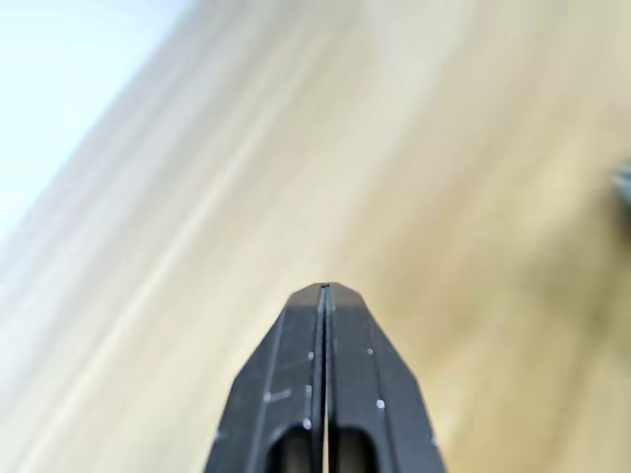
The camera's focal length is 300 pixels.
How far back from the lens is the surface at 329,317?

7.3 centimeters.

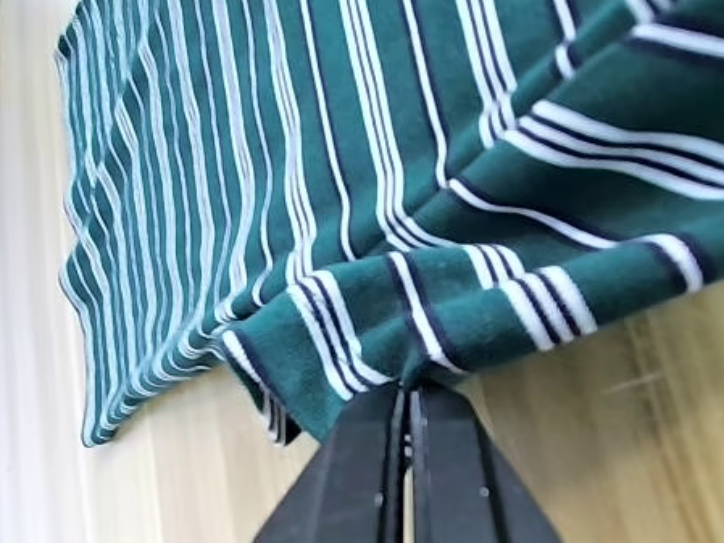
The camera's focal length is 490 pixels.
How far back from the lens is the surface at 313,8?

17.1 centimeters.

